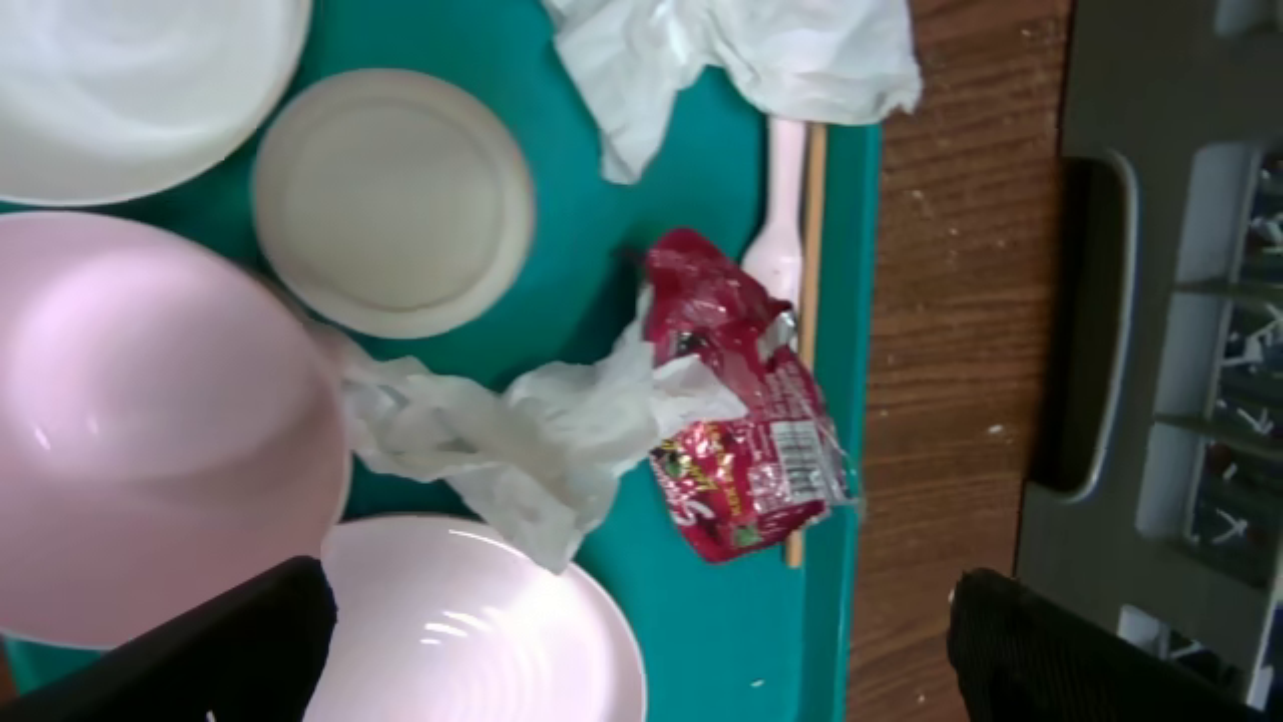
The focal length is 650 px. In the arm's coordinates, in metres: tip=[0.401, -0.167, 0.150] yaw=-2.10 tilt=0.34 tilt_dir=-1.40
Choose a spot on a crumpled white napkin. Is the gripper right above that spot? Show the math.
Crumpled white napkin: at (526, 446)
Where the gripper would land: (539, 380)
Error right in the image ≈ -0.004 m
Error up in the image ≈ -0.022 m
Image right, in the arm's axes = (cos(yaw), sin(yaw)) = (cos(-2.10), sin(-2.10)) = (-0.505, -0.863)
Image up, in the arm's axes = (-sin(yaw), cos(yaw)) = (0.863, -0.505)
Move = error right × image right + error up × image up = -0.004 × (-0.505, -0.863) + (-0.022) × (0.863, -0.505) = (-0.017, 0.015) m
Goal = tip + move = (0.401, -0.167) + (-0.017, 0.015) = (0.384, -0.152) m
Distance to move = √((-0.017)² + 0.015²) = 0.023 m
Lined up (within 0.02 m)? 0.023 ≥ 0.02, so no
